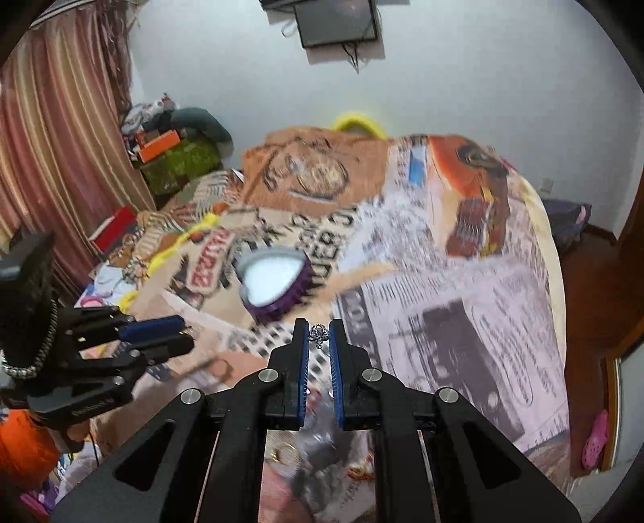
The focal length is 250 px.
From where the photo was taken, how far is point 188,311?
333 millimetres

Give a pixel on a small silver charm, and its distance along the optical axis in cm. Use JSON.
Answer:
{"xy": [319, 334], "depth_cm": 12.3}

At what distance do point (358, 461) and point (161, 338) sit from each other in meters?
0.172

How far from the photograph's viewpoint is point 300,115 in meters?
1.303

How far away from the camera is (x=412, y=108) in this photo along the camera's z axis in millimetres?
1050

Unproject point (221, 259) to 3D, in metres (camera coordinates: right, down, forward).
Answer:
(-0.154, -0.011, 0.394)

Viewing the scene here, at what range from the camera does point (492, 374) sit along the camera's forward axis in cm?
17.4

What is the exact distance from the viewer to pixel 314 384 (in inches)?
7.66

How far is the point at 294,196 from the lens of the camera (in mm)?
570

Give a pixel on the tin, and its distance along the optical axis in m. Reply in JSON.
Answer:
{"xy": [274, 286], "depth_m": 0.304}

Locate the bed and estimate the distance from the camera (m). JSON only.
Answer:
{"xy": [463, 258], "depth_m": 0.306}

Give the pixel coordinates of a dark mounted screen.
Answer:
(338, 21)

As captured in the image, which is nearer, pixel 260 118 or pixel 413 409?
pixel 413 409

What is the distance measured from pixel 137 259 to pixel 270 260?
0.721 meters

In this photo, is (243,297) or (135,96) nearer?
(243,297)

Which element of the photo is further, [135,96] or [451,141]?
[135,96]

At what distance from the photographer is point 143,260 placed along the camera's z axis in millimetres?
740

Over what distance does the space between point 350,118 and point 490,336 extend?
52.92 inches

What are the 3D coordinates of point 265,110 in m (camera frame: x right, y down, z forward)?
(-0.309, -0.990, 1.338)

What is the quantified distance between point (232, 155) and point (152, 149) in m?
0.636

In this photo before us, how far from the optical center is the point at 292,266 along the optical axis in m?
0.322
